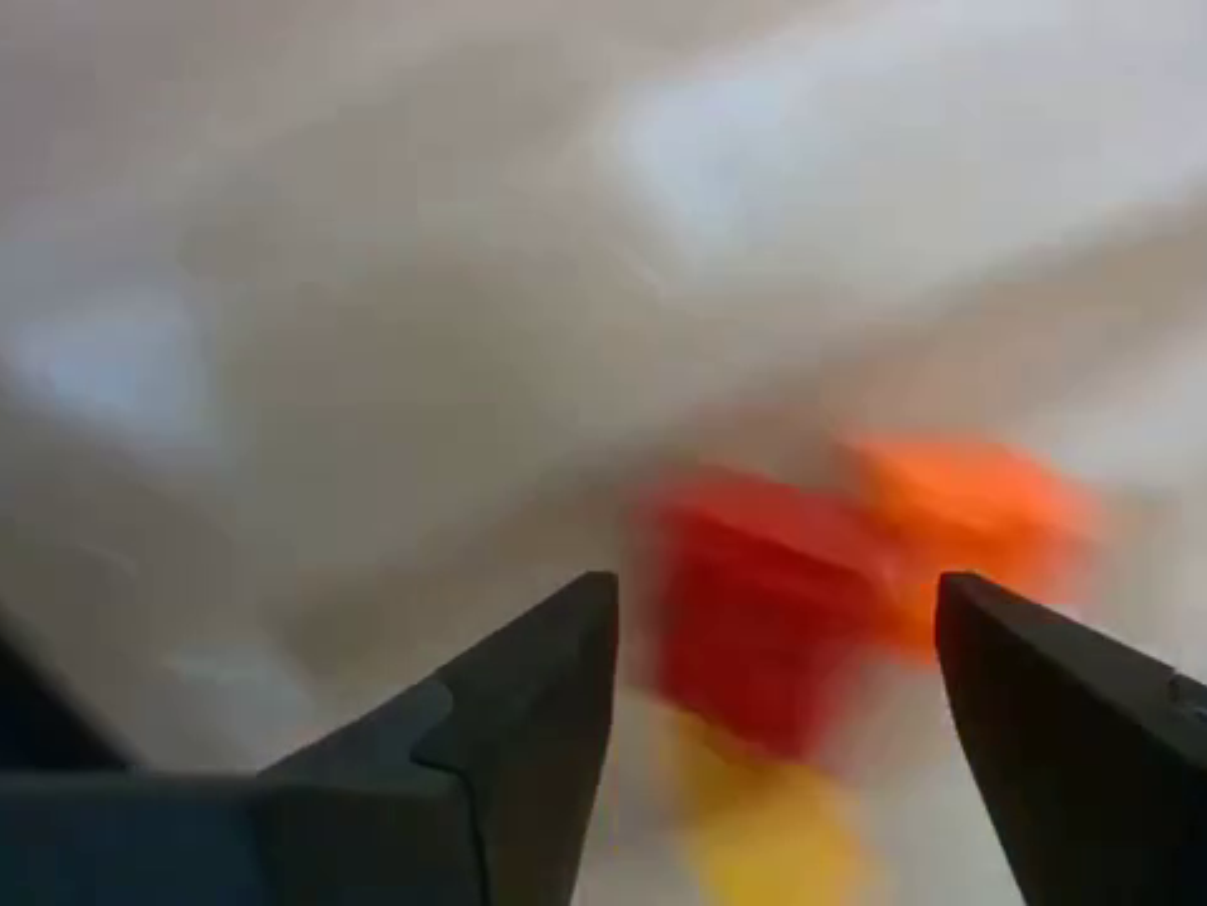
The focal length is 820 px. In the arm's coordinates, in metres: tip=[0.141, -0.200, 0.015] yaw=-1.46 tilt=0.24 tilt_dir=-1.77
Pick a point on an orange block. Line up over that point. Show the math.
Orange block: at (979, 517)
Where the gripper would land: (727, 506)
Error right in the image: about 0.046 m
Error up in the image: about -0.007 m
Image right, in the arm's axes = (cos(yaw), sin(yaw)) = (cos(-1.46), sin(-1.46)) = (0.111, -0.994)
Image up, in the arm's axes = (-sin(yaw), cos(yaw)) = (0.994, 0.111)
Move = error right * image right + error up * image up = 0.046 * (0.111, -0.994) + (-0.007) * (0.994, 0.111) = (-0.002, -0.047) m
Goal = tip + move = (0.141, -0.200) + (-0.002, -0.047) = (0.139, -0.247) m
Distance to move = sqrt((-0.002)^2 + (-0.047)^2) = 0.047 m
Already lined up (within 0.02 m)? 0.047 >= 0.02, so no
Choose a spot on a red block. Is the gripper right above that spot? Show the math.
Red block: at (753, 617)
Where the gripper would land: (727, 506)
Error right in the image: about 0.004 m
Error up in the image: about -0.022 m
Image right, in the arm's axes = (cos(yaw), sin(yaw)) = (cos(-1.46), sin(-1.46)) = (0.111, -0.994)
Image up, in the arm's axes = (-sin(yaw), cos(yaw)) = (0.994, 0.111)
Move = error right * image right + error up * image up = 0.004 * (0.111, -0.994) + (-0.022) * (0.994, 0.111) = (-0.021, -0.006) m
Goal = tip + move = (0.141, -0.200) + (-0.021, -0.006) = (0.120, -0.206) m
Distance to move = sqrt((-0.021)^2 + (-0.006)^2) = 0.022 m
Lined up (within 0.02 m)? 0.022 >= 0.02, so no
